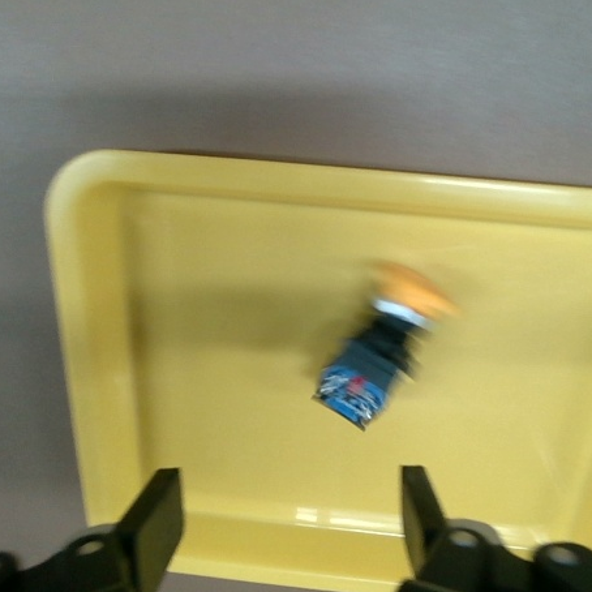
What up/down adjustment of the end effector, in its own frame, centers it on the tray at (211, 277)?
Move 6.0 centimeters up.
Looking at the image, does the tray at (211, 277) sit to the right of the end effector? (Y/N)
N.
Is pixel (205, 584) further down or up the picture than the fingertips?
In the picture, pixel (205, 584) appears further down.
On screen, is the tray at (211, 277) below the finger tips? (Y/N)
N.
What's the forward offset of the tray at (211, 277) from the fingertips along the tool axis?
Estimated 12.1 centimeters.
